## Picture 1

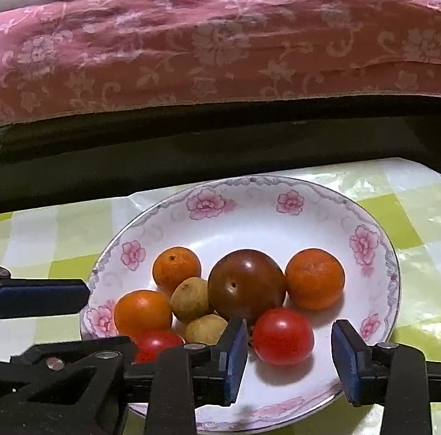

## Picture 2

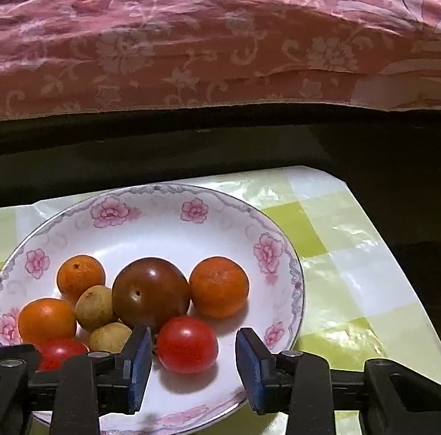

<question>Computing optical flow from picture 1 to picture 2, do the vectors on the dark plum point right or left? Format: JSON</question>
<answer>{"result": "left"}</answer>
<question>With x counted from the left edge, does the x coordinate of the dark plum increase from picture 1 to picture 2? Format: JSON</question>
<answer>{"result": "no"}</answer>
